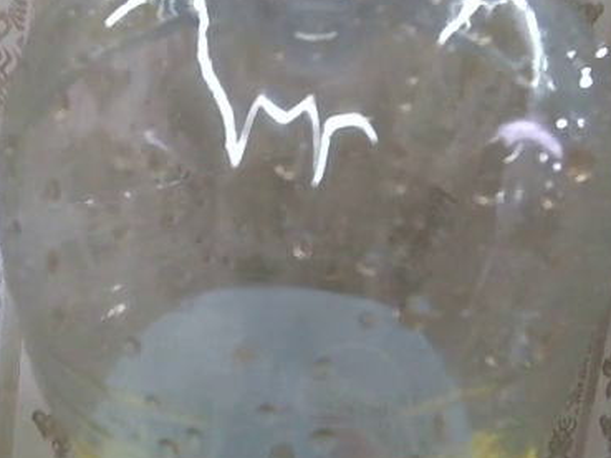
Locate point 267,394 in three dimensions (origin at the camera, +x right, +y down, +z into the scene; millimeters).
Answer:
(-3, 14, 54)

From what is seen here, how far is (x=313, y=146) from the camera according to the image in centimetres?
6.2

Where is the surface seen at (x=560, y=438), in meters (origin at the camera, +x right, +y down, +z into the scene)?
(0.263, 0.218, 0.676)

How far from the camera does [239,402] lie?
5.4cm

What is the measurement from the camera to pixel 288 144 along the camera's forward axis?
6.2 centimetres

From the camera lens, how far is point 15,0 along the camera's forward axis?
1.464ft

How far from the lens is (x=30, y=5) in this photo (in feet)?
1.477

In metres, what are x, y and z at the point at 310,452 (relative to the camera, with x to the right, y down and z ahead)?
(0.000, 0.018, 0.053)

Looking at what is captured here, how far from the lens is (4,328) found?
1.543ft

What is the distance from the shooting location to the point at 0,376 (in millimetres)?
473

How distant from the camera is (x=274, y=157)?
62 mm

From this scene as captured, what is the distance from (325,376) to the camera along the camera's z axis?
2.16 inches
